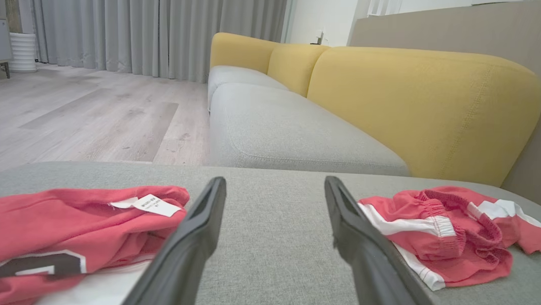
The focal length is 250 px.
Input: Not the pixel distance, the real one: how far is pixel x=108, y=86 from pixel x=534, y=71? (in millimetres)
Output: about 2924 mm
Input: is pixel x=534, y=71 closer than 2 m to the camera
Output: yep
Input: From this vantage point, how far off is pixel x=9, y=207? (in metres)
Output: about 0.162 m
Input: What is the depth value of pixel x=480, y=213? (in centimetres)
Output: about 30.3 cm
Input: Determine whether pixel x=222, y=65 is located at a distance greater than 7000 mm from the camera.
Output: nope
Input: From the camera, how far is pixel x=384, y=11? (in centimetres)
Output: about 176.1 cm
